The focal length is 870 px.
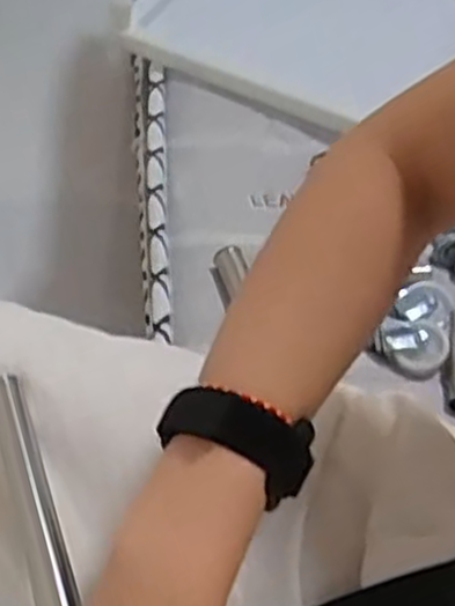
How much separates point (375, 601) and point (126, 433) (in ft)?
0.527

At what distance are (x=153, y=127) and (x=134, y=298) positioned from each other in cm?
76.1

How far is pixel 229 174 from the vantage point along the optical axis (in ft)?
2.511

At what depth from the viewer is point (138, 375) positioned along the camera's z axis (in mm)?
513

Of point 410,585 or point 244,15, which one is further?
point 244,15

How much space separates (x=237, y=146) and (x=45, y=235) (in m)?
0.702

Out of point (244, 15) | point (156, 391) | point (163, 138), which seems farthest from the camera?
point (244, 15)

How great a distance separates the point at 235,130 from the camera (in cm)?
80.7

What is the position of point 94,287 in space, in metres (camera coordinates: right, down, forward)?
(-0.232, -0.027, 1.491)

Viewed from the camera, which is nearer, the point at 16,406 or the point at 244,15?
the point at 16,406

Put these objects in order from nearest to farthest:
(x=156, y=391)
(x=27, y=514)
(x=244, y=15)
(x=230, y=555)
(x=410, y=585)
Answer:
(x=230, y=555) → (x=410, y=585) → (x=27, y=514) → (x=156, y=391) → (x=244, y=15)

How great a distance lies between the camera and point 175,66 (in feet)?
2.803

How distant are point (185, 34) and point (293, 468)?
2.053 ft

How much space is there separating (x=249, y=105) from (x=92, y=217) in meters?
0.668

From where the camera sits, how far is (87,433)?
483 mm

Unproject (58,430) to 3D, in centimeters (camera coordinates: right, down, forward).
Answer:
(-9.5, 7.1, 47.9)

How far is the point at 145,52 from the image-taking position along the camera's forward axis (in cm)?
84.8

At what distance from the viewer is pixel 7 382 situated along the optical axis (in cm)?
47.6

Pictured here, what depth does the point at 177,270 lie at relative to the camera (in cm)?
68.6

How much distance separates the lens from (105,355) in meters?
0.520

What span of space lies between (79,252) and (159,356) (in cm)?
96.4

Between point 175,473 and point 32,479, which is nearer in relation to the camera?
point 175,473

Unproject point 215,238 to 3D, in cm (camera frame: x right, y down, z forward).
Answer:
(-1.1, -5.2, 71.1)
